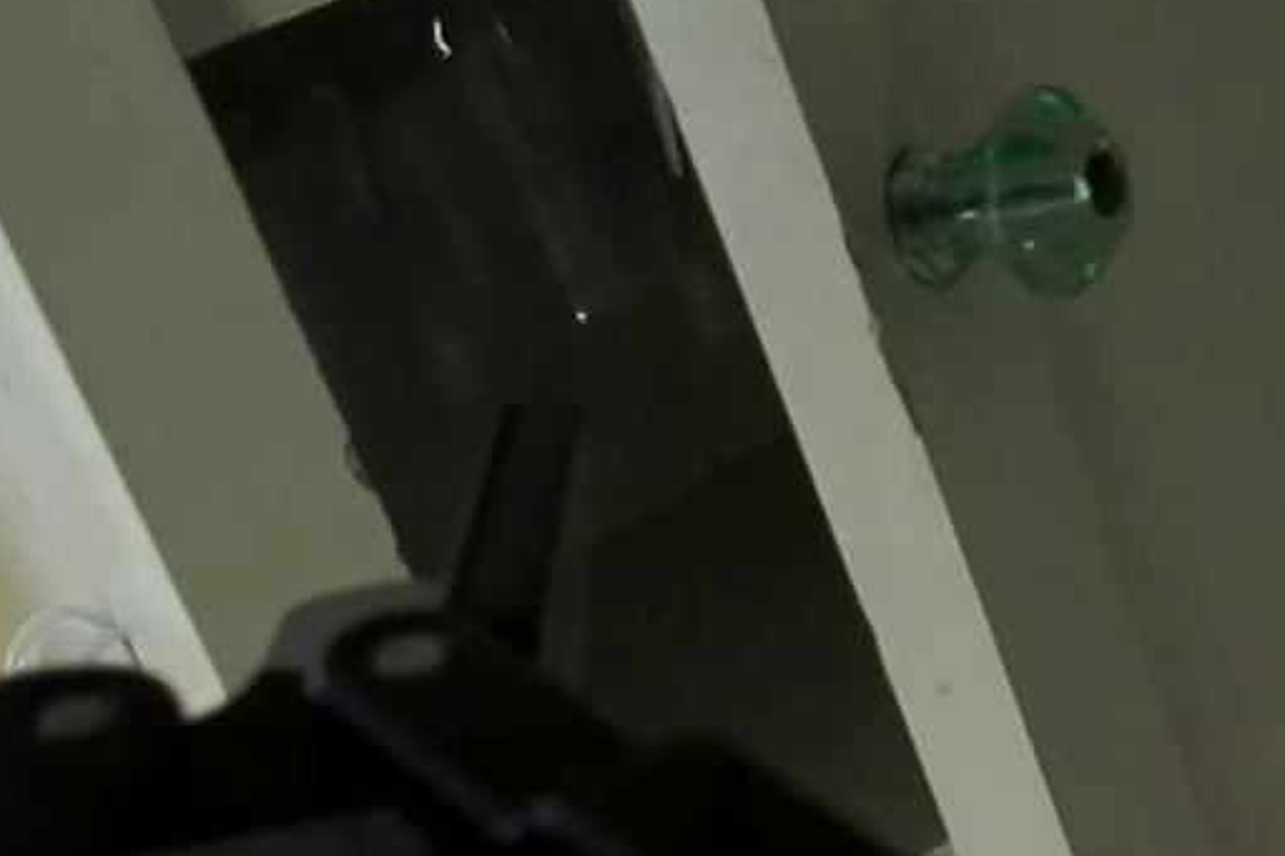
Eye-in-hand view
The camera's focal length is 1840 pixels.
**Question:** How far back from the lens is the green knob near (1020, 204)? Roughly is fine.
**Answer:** 25 cm.

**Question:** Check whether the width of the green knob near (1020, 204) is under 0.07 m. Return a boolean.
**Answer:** True

